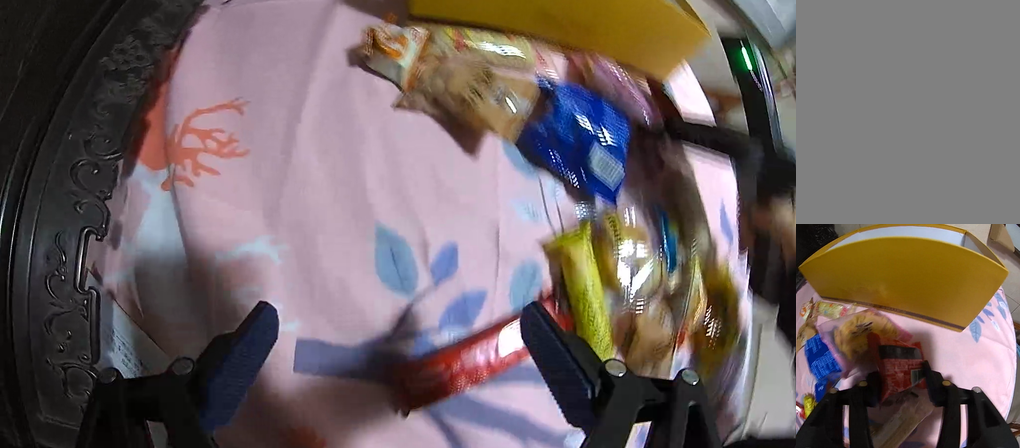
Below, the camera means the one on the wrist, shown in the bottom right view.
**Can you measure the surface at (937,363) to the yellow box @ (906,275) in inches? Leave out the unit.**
4.4

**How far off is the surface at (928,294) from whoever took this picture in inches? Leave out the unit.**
4.1

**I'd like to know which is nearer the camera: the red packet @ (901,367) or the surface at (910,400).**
red packet @ (901,367)

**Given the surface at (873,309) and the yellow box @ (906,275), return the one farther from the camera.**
surface at (873,309)

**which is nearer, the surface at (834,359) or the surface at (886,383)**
surface at (886,383)

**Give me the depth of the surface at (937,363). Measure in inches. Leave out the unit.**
5.3

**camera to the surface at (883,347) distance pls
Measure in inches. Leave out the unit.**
3.5

